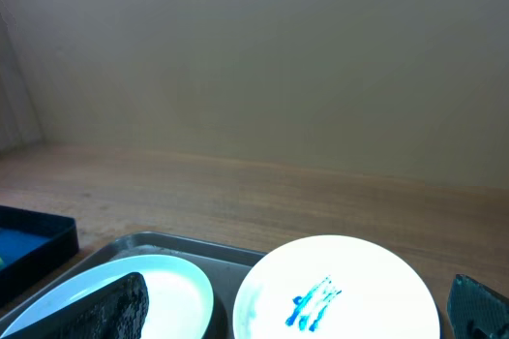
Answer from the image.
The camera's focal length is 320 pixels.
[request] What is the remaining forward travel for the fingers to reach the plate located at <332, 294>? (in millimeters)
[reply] About 167 millimeters.
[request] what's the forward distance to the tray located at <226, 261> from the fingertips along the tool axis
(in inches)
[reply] About 9 inches.
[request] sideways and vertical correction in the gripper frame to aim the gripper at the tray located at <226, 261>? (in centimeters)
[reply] Left 9 centimeters and down 19 centimeters.
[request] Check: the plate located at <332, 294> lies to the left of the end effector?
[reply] No.
